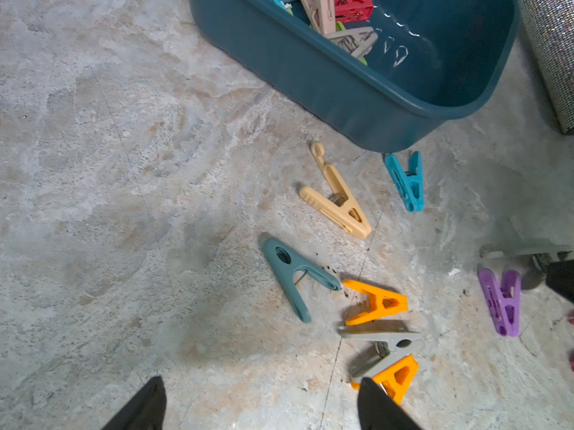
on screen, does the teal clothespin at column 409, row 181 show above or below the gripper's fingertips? Above
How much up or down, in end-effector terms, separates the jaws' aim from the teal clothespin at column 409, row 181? Up by 1.2 inches
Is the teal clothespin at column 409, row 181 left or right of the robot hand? Right
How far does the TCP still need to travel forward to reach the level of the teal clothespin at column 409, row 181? 5.7 inches
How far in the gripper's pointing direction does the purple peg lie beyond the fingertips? 3.9 inches
